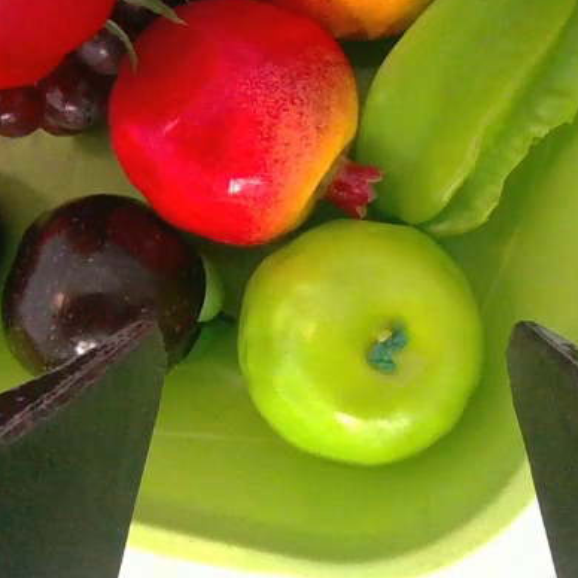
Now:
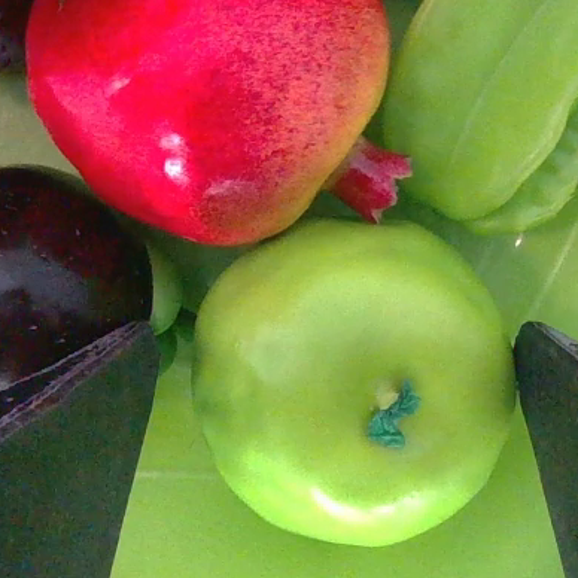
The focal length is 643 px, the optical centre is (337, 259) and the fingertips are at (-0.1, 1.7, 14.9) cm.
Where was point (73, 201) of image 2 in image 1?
[144, 217]
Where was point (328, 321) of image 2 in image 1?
[339, 279]
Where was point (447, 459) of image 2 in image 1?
[429, 386]
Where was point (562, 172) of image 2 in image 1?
[488, 186]
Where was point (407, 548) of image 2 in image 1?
[386, 480]
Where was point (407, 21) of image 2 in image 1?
[369, 83]
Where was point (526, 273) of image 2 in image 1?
[481, 268]
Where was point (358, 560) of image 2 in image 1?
[348, 487]
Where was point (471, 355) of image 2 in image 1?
[448, 309]
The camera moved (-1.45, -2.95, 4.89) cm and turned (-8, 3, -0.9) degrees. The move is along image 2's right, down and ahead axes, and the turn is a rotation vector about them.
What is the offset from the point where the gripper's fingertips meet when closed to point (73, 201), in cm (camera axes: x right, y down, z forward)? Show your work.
Same point in image 1: (144, 217)
Lens distortion: small
With the camera's turn undone = (144, 217) rotated by (8, -3, 0.9) degrees = (104, 120)
Disparity in y = 120 - 201 = -81 px
Pixels from centre = 120 - 259 = -139 px
Depth = (focal length * move down - pixels from centre * move ahead) / disparity = (643 * (-2.95) - (-139) * 4.89) / (-81) = (-1896.85 - (-679.71)) / (-81) = -1217.14 / (-81) = 15.0 cm
Right of the camera = (x - centre x) * depth / focal length = (73 - 337) * 15.0 / 643 = -6.2 cm
Down from the camera = (y - centre y) * depth / focal length = (201 - 259) * 15.0 / 643 = -1.4 cm
From the fingertips = (right, down, depth) - fingertips = (-6.2, -1.4, 15.0) - (-0.1, 1.7, 14.9) = (-6.1, -3.1, 0.1) cm
Between the fingers? no
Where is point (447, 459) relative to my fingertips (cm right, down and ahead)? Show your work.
Same point in image 1: (429, 386)
Lens distortion: small
With the camera's turn undone = (429, 386) rotated by (8, -3, 0.9) degrees = (392, 295)
Disparity in y = 295 - 459 = -164 px
Pixels from centre = 295 - 259 = 36 px
Depth = (focal length * move down - pixels from centre * move ahead) / disparity = (643 * (-2.95) - 36 * 4.89) / (-164) = (-1896.85 - 176.04) / (-164) = -2072.89 / (-164) = 12.6 cm
Right of the camera = (x - centre x) * depth / focal length = (447 - 337) * 12.6 / 643 = 2.2 cm
Down from the camera = (y - centre y) * depth / focal length = (459 - 259) * 12.6 / 643 = 3.9 cm
From the fingertips = (right, down, depth) - fingertips = (2.2, 3.9, 12.6) - (-0.1, 1.7, 14.9) = (2.3, 2.2, -2.3) cm
Between the fingers? maybe
